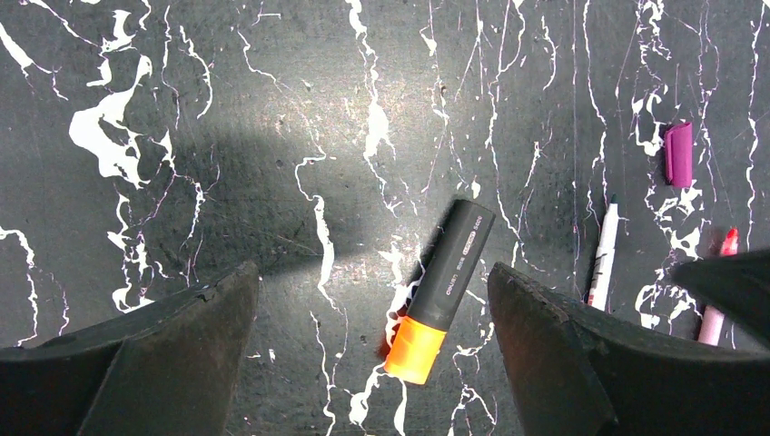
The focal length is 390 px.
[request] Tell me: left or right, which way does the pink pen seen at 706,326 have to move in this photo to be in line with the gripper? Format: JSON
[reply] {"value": "left"}
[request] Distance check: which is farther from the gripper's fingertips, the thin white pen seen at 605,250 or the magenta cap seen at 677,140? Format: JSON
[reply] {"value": "magenta cap"}
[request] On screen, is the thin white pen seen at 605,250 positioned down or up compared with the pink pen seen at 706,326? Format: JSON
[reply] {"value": "up"}
